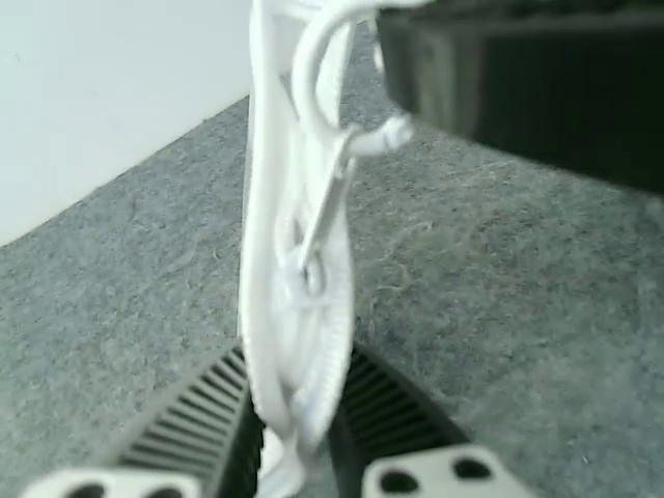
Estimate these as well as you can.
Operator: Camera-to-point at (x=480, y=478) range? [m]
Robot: About 0.07 m.
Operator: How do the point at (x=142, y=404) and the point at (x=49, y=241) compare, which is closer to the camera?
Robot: The point at (x=142, y=404).
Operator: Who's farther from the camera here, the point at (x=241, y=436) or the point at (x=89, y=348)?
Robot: The point at (x=89, y=348).
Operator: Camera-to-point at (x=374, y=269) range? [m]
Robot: About 0.32 m.
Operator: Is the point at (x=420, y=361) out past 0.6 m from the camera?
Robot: No.
